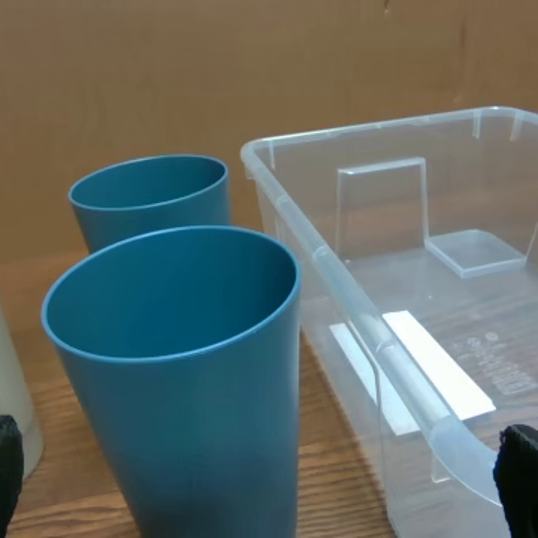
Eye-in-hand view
By how much should the gripper move forward to bring its tips level with the blue cup seen at column 169, row 313? (in centimetres) Just the number.
11.9
Determine if the blue cup seen at column 169, row 313 is positioned left of the end effector. Return a boolean.
true
